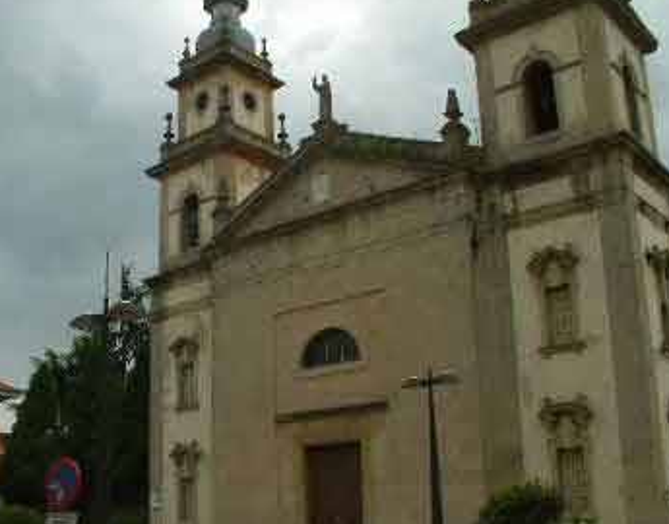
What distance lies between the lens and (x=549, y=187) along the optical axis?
18696 mm

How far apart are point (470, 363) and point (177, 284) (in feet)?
29.5

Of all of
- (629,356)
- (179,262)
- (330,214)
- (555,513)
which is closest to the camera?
(555,513)

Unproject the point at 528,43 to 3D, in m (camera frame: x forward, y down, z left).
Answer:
(19.51, -4.20, -3.71)

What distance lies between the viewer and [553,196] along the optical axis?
1863cm

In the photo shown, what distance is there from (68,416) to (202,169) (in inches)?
432

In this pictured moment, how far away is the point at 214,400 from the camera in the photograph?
74.4 ft

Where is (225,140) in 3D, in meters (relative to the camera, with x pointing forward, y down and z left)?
(25.71, -3.21, 2.89)

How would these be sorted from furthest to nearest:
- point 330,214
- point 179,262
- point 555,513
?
point 179,262, point 330,214, point 555,513

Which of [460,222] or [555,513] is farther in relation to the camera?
[460,222]

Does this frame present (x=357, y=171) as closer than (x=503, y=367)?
No

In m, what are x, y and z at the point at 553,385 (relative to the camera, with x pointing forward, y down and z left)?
(17.87, 2.25, -3.95)

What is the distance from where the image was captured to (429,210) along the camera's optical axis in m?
20.1

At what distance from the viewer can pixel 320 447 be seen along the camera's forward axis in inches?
819

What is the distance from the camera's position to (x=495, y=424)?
18345 millimetres

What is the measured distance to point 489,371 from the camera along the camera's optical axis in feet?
60.9

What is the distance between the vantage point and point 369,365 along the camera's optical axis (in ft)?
65.5

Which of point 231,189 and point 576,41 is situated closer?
point 576,41

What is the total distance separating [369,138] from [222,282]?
199 inches

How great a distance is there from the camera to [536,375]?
711 inches

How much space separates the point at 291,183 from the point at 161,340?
543cm

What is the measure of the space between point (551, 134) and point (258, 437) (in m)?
8.99

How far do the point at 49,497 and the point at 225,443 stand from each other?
1350 centimetres
